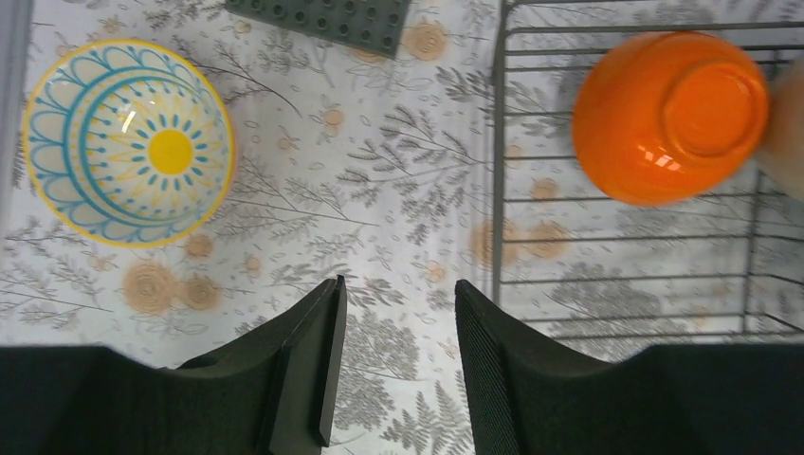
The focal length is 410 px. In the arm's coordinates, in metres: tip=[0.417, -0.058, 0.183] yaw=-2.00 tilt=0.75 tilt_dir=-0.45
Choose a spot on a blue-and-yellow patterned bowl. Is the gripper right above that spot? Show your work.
Blue-and-yellow patterned bowl: pixel (129, 136)
Going straight down, the gripper lands at: (397, 228)
Error right in the image ~ -0.184 m
Error up in the image ~ 0.066 m
Image right, in the arm's axes = (cos(yaw), sin(yaw)) = (cos(-2.00), sin(-2.00)) = (-0.416, -0.909)
Image up, in the arm's axes = (-sin(yaw), cos(yaw)) = (0.909, -0.416)
Move = error right * image right + error up * image up = -0.184 * (-0.416, -0.909) + 0.066 * (0.909, -0.416) = (0.137, 0.140) m
New position = tip + move = (0.417, -0.058) + (0.137, 0.140) = (0.554, 0.082) m
Distance to move = sqrt(0.137**2 + 0.140**2) = 0.196 m
Lined up (within 0.02 m)? 0.196 >= 0.02, so no
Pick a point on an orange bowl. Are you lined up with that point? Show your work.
Orange bowl: pixel (671, 114)
Going straight down, the gripper lands at: (397, 228)
Error right in the image ~ 0.156 m
Error up in the image ~ 0.076 m
Image right, in the arm's axes = (cos(yaw), sin(yaw)) = (cos(-2.00), sin(-2.00)) = (-0.416, -0.909)
Image up, in the arm's axes = (-sin(yaw), cos(yaw)) = (0.909, -0.416)
Move = error right * image right + error up * image up = 0.156 * (-0.416, -0.909) + 0.076 * (0.909, -0.416) = (0.004, -0.173) m
New position = tip + move = (0.417, -0.058) + (0.004, -0.173) = (0.421, -0.231) m
Distance to move = sqrt(0.004**2 + (-0.173)**2) = 0.173 m
Lined up (within 0.02 m)? 0.173 >= 0.02, so no
